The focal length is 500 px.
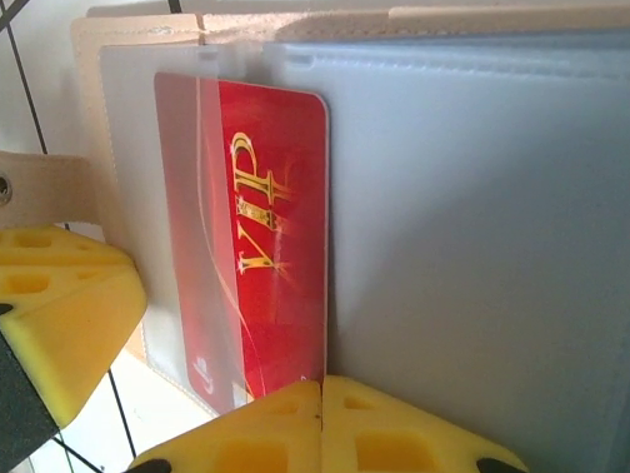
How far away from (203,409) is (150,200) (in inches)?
2.34

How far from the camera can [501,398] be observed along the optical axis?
0.232ft

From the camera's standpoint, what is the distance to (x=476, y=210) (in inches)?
2.61

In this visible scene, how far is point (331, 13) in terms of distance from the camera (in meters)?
0.08

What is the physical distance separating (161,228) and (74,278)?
0.085 feet

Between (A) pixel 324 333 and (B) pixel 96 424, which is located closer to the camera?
(A) pixel 324 333

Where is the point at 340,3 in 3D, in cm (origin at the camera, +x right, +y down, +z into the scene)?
(0.4, -3.7, 7.8)

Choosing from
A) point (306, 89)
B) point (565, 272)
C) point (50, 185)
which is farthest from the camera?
point (50, 185)

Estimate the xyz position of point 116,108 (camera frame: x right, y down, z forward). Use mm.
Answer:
(-52, -34, 128)

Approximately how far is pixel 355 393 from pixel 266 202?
0.04 metres

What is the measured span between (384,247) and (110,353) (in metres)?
0.09

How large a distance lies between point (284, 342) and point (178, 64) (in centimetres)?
6.3

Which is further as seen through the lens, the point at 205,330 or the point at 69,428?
the point at 69,428

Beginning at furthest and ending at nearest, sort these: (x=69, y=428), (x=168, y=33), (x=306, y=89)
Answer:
1. (x=69, y=428)
2. (x=168, y=33)
3. (x=306, y=89)

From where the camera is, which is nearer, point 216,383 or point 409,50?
point 409,50

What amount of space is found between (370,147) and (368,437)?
0.139 feet

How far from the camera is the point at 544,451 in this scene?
69mm

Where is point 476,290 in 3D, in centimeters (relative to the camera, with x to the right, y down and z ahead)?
(2.3, 0.8, 6.9)

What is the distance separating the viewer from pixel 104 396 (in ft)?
0.67

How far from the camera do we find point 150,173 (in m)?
0.12

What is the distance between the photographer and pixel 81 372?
121 mm

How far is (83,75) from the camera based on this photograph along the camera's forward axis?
139mm

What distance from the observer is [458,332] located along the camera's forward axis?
73 mm
